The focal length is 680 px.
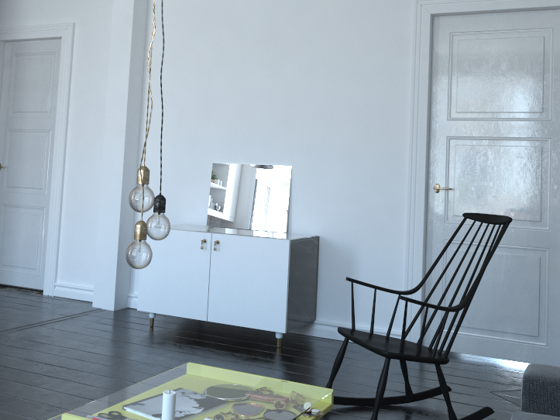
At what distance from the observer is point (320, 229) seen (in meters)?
5.12

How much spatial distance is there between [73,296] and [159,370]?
7.54 ft

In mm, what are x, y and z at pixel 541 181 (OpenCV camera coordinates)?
(1723, -190, 4532)

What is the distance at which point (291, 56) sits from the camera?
5.19 metres

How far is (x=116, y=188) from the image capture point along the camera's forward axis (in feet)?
18.6

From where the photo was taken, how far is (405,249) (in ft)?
15.9

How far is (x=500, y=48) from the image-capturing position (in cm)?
460

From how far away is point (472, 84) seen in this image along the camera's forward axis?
469 cm

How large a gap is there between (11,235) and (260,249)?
9.83 ft

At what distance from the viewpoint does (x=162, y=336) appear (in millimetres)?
4889

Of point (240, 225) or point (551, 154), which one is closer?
point (551, 154)

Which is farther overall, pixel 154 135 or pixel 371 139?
pixel 154 135

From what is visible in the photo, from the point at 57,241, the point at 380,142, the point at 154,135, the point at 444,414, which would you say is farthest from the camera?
the point at 57,241

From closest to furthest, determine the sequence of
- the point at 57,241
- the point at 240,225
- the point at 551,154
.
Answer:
the point at 551,154 → the point at 240,225 → the point at 57,241

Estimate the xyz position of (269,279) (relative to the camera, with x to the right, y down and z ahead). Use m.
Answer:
(-0.07, 0.46, 4.68)

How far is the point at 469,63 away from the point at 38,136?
156 inches

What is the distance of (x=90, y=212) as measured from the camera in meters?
6.03

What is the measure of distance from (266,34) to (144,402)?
4.12m

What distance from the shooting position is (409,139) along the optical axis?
4.80m

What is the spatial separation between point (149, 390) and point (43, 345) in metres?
2.76

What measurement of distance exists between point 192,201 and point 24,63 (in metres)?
2.35

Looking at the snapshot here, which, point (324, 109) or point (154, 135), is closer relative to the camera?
point (324, 109)

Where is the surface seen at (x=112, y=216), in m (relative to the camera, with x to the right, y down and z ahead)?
(-1.39, 0.05, 5.67)
